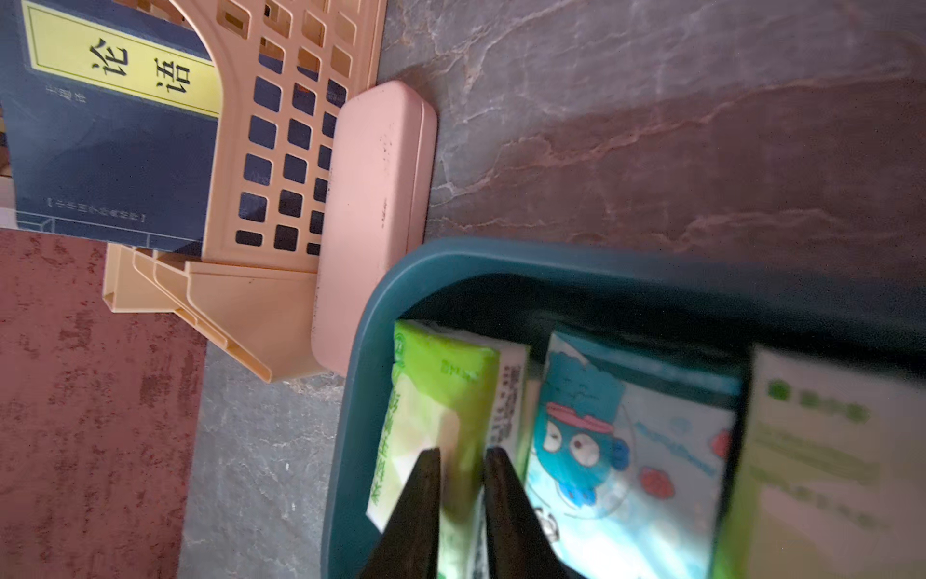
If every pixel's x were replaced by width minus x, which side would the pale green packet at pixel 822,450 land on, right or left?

left

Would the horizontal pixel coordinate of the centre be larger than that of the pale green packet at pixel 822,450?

no

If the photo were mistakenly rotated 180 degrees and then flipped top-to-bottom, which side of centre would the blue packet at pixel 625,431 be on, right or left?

left

